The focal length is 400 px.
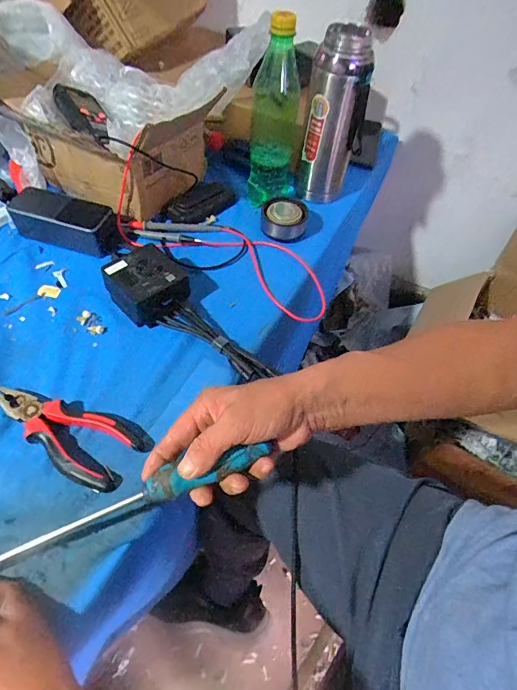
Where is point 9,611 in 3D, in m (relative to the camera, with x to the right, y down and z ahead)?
(-0.179, 0.192, 0.290)

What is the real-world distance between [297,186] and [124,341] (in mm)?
360

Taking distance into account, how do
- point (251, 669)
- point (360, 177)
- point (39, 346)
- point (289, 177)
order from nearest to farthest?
1. point (39, 346)
2. point (289, 177)
3. point (360, 177)
4. point (251, 669)

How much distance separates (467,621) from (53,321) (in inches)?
19.92

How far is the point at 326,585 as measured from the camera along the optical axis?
0.465 m

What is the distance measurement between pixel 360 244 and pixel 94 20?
2.196ft

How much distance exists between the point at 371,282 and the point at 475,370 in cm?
64.9

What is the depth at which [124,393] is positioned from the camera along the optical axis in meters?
0.430

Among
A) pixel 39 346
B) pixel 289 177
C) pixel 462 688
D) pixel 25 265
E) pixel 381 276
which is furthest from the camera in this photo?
pixel 381 276

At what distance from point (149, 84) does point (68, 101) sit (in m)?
0.120

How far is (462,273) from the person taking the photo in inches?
40.71

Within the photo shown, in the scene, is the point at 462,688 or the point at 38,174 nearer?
the point at 462,688

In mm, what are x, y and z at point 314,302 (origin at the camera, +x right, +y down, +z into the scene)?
(81, -61, 586)

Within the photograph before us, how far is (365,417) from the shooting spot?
0.345 metres

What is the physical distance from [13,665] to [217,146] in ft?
2.201

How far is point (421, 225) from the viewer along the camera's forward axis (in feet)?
2.995

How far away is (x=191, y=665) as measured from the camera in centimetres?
80.1

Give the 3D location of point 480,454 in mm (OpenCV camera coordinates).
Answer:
(445, 220, 810)

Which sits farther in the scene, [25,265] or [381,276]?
[381,276]

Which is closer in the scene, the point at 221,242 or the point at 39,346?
the point at 39,346

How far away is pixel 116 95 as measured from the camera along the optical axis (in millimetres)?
606

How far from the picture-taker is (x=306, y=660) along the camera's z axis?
79.5cm

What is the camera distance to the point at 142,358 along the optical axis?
17.92 inches
